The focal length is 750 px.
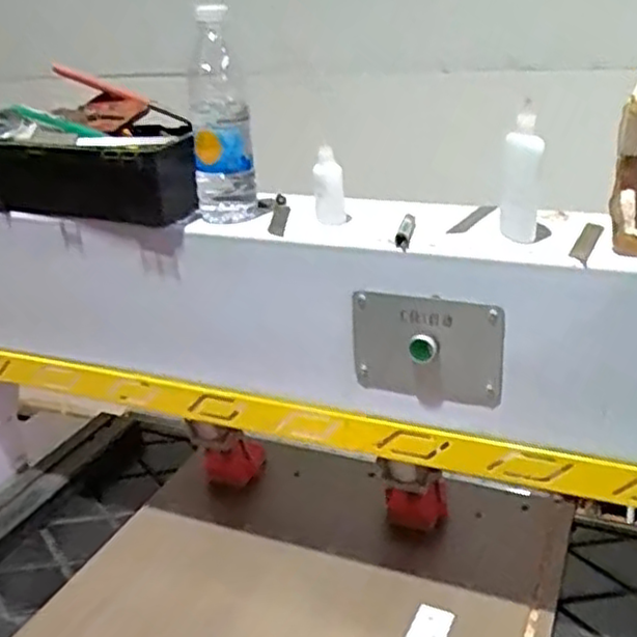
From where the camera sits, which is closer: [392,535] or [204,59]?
[204,59]

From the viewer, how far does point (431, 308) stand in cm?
72.2

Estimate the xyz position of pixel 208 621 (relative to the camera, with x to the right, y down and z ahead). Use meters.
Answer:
(-0.132, 0.362, 0.886)

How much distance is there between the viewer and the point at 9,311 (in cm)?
99.0

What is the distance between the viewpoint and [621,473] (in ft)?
2.343

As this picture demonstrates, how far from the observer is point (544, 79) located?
1.898m

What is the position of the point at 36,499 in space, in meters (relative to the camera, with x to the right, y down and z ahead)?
(-0.411, 0.264, 1.081)

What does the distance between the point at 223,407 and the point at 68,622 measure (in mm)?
323

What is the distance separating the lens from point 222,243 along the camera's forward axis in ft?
2.694

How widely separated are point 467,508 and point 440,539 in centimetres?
5.9

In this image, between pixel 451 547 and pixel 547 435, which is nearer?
pixel 547 435

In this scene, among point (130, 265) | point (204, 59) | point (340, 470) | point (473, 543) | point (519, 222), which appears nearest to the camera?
point (519, 222)

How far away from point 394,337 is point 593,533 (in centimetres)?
48.5

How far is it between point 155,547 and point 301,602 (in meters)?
0.227

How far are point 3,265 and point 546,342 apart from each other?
2.180 ft

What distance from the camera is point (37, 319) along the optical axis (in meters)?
0.996

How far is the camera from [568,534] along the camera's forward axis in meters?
1.004

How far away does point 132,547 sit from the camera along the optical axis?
999mm

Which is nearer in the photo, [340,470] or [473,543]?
[473,543]

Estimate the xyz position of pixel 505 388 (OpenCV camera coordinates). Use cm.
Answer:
(18.3, 6.8, 73.1)

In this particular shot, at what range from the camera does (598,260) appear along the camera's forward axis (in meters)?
0.658

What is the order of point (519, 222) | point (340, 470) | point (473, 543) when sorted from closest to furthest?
point (519, 222) → point (473, 543) → point (340, 470)

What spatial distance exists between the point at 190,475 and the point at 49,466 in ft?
0.790
